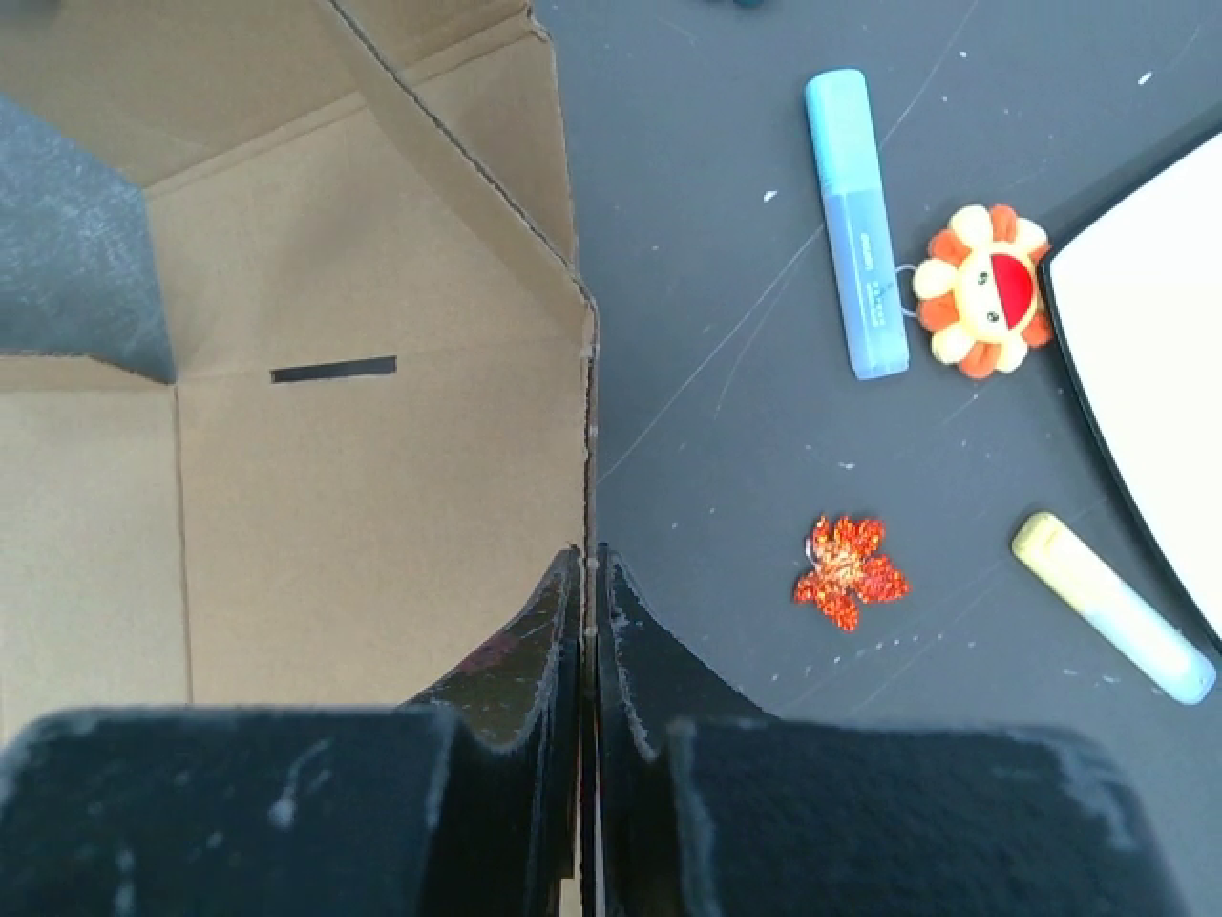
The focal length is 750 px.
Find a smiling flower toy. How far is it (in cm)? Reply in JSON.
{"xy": [982, 310], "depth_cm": 29.3}
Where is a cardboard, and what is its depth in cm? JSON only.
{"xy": [235, 533], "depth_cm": 23.7}
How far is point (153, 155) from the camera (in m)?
0.231
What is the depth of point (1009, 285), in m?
0.294
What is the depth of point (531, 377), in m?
0.167
